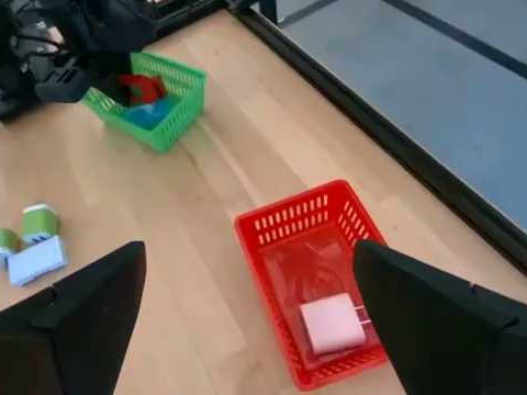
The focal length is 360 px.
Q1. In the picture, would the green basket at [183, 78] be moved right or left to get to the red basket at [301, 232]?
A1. right

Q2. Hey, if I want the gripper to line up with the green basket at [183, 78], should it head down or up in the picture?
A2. up

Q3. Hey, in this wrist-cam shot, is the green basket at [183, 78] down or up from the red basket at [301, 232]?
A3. up

